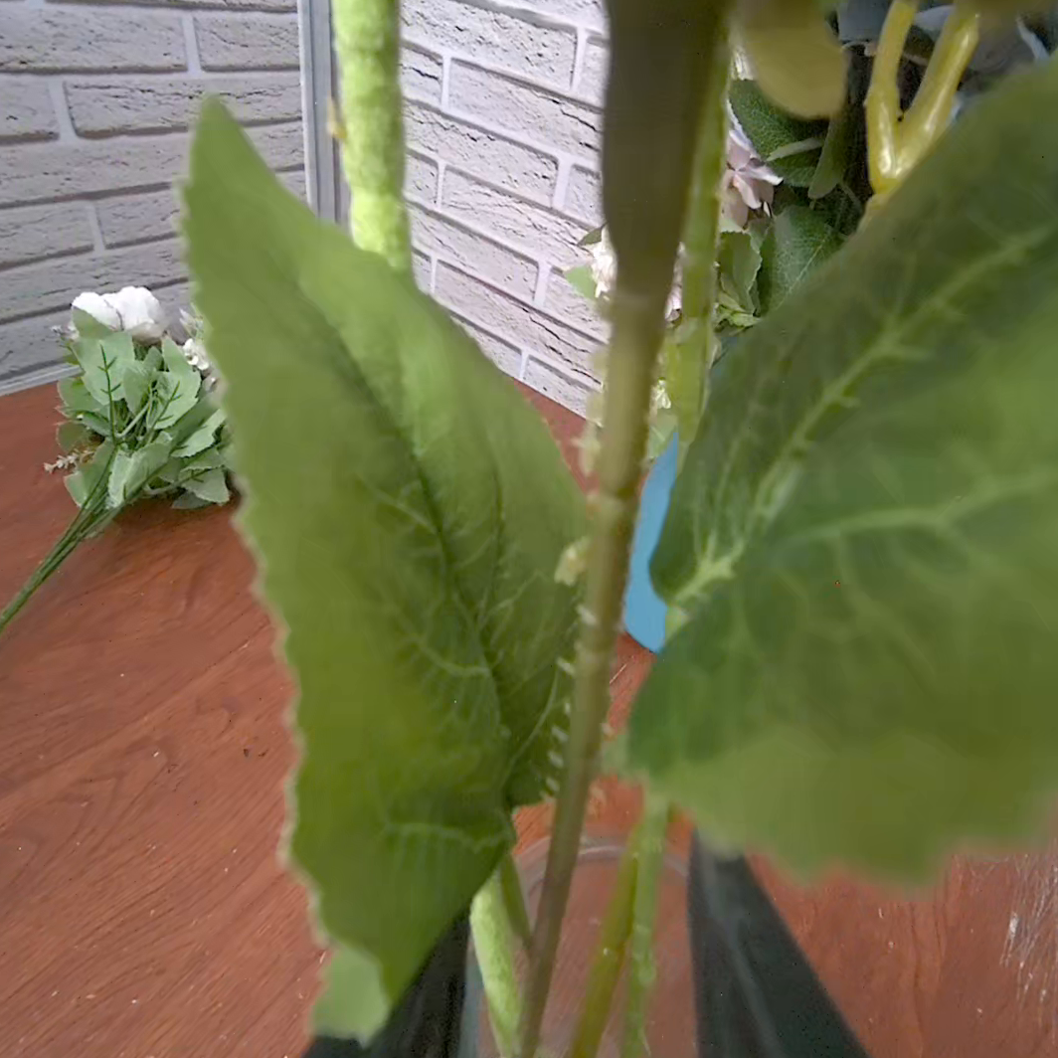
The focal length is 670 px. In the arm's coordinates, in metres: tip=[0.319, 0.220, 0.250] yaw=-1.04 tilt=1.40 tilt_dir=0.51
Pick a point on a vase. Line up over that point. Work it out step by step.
Vase: at (665, 945)
Spot straight below the gripper: (570, 864)
Gap right in the picture ≈ 0.008 m
Gap up in the picture ≈ -0.015 m
Picture right, in the arm's axes = (cos(yaw), sin(yaw)) = (cos(-1.04), sin(-1.04)) = (0.506, -0.862)
Picture up, in the arm's axes = (-sin(yaw), cos(yaw)) = (0.862, 0.506)
Move = gap right * picture right + gap up * picture up = 0.008 * (0.506, -0.862) + (-0.015) * (0.862, 0.506) = (-0.009, -0.014) m
New position = tip + move = (0.319, 0.220) + (-0.009, -0.014) = (0.310, 0.206) m
Distance to move = sqrt((-0.009)^2 + (-0.014)^2) = 0.017 m
Lined up to begin with (within 0.02 m)? 0.017 < 0.02, so yes
